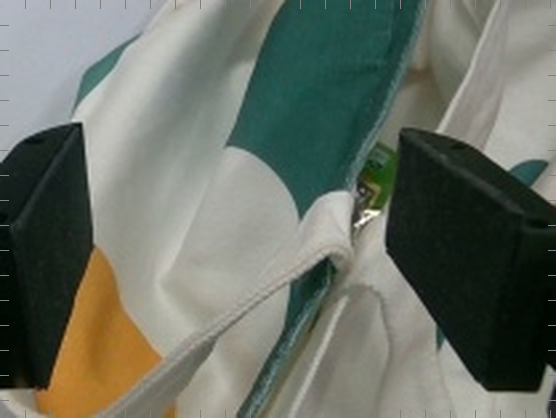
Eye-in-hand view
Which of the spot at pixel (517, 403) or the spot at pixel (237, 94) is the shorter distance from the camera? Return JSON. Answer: {"result": "spot at pixel (517, 403)"}
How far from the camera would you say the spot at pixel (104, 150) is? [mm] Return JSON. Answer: {"result_mm": 227}
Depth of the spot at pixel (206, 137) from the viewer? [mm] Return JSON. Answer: {"result_mm": 272}
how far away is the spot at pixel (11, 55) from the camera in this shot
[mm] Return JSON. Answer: {"result_mm": 303}
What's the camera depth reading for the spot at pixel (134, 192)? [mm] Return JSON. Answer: {"result_mm": 237}
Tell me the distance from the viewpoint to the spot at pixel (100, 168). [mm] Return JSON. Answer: {"result_mm": 225}
